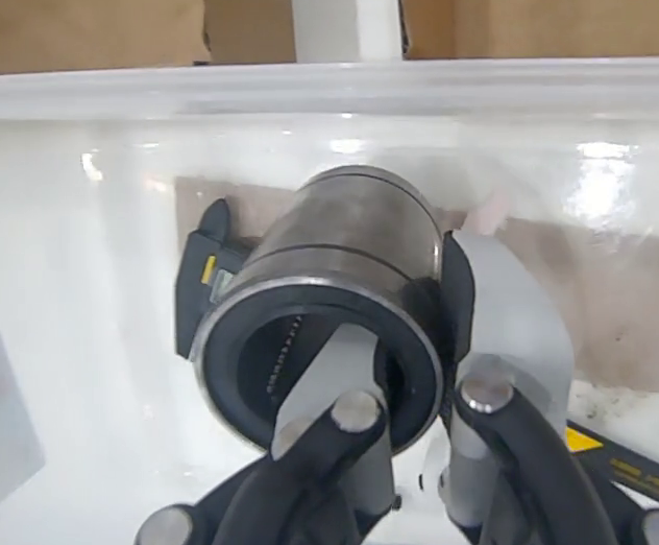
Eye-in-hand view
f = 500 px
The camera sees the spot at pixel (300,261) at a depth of 104 mm.
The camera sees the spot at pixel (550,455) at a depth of 71 mm.
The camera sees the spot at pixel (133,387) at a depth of 255 mm.
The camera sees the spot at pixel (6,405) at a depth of 198 mm.
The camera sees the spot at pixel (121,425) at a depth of 265 mm.
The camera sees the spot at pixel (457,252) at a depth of 112 mm.
